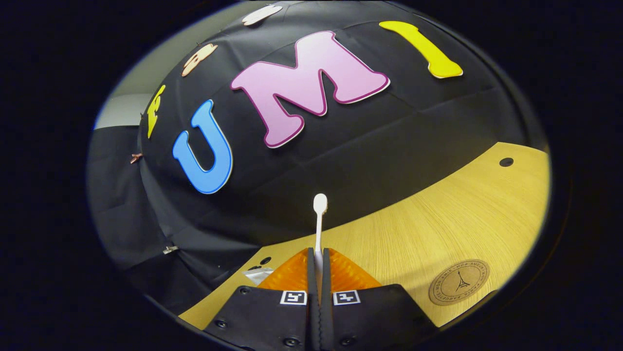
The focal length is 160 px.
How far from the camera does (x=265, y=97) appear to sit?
1.092 feet

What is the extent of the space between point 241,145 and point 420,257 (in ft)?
1.644

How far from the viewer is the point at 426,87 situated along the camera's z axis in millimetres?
247

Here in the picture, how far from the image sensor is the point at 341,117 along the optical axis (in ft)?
1.079

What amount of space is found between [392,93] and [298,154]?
0.291 metres

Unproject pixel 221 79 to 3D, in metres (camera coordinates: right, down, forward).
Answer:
(-0.282, -0.351, 0.322)

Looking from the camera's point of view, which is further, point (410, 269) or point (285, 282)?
point (410, 269)

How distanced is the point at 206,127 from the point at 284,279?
0.515 m

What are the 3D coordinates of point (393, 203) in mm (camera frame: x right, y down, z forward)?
(224, 73, 388)

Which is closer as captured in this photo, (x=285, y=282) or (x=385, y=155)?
(x=285, y=282)

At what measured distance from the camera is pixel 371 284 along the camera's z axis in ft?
0.239

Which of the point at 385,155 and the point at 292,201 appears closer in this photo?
the point at 385,155

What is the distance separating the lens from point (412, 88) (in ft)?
0.855

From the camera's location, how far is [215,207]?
1.685ft

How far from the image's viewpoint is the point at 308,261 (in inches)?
4.38

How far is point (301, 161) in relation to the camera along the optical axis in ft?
1.271

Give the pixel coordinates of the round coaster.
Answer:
[458,282]

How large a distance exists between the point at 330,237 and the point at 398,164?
0.292 m
